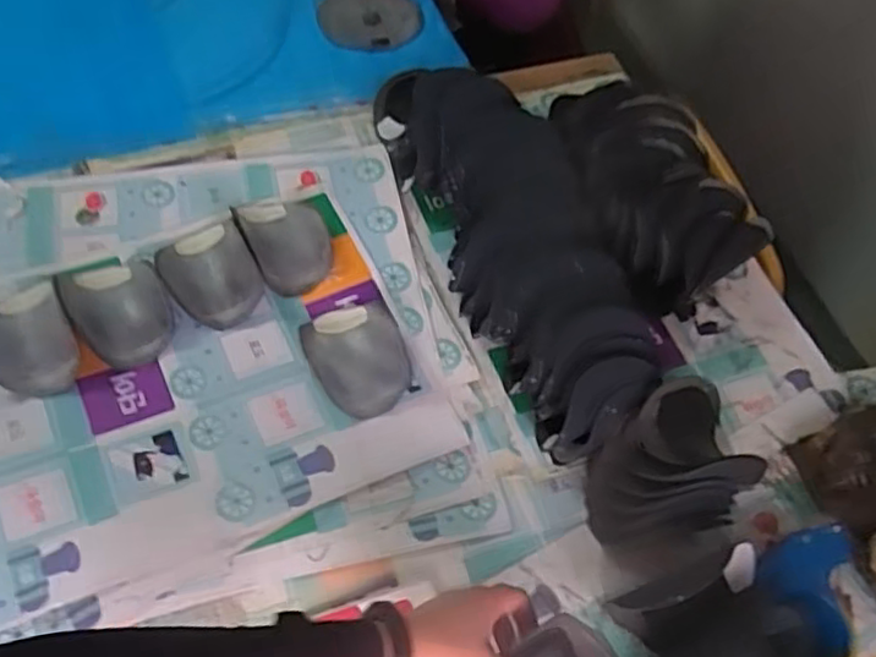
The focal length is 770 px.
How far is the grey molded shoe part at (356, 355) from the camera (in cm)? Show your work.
Edge pixels: (333, 307), (386, 414)
Real span ≈ 12.7 cm
Span in the image = √((386 − 333)² + (414 − 307)²) = 119 px
Distance from the camera = focal length × real span / span in the image = 770 × 12.7 / 119 = 82.2 cm
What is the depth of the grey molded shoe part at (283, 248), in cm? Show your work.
Edge pixels: (257, 202), (303, 296)
Real span ≈ 12.1 cm
Span in the image = √((303 − 257)² + (296 − 202)²) = 105 px
Distance from the camera = focal length × real span / span in the image = 770 × 12.1 / 105 = 88.7 cm
